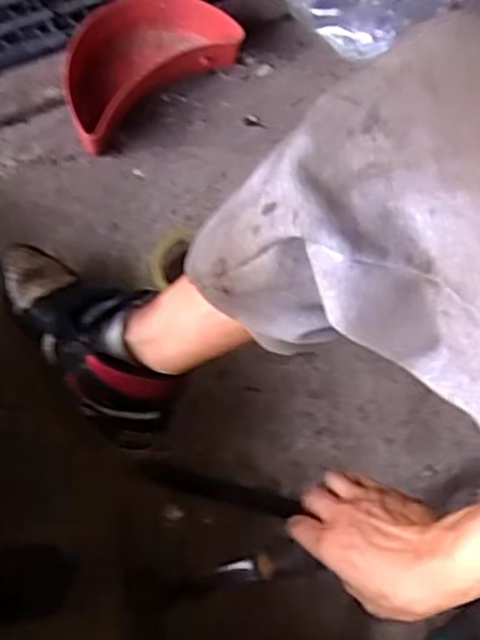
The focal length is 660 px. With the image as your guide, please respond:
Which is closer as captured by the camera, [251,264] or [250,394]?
[251,264]

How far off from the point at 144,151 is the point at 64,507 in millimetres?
440

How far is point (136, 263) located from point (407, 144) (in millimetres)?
446

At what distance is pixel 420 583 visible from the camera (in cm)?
47.2

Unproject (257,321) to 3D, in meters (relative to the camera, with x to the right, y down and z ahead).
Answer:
(0.013, 0.000, 0.503)

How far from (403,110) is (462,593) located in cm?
30.6

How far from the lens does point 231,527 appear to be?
0.671m

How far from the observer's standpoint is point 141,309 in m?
0.610

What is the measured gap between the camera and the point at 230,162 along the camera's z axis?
0.838m

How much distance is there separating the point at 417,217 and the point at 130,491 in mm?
411

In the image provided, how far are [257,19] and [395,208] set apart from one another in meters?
0.583

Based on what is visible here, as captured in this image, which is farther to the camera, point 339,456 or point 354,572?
point 339,456

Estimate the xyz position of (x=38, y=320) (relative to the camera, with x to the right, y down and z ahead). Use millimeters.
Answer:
(-202, 0, 654)

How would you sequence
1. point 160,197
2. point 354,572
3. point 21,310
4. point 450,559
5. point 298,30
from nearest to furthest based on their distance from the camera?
point 450,559, point 354,572, point 21,310, point 160,197, point 298,30

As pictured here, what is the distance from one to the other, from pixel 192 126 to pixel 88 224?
0.194 meters

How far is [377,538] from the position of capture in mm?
499

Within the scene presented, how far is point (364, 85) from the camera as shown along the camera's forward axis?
0.415 m

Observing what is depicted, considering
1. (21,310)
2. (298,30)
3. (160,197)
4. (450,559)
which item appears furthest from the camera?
(298,30)

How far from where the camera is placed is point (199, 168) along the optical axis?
2.737 feet

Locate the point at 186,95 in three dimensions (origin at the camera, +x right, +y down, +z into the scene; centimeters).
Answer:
(-7.1, -30.5, 86.8)

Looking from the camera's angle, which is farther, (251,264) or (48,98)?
(48,98)

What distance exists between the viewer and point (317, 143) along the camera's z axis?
43.2 centimetres

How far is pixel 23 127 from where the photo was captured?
2.736ft
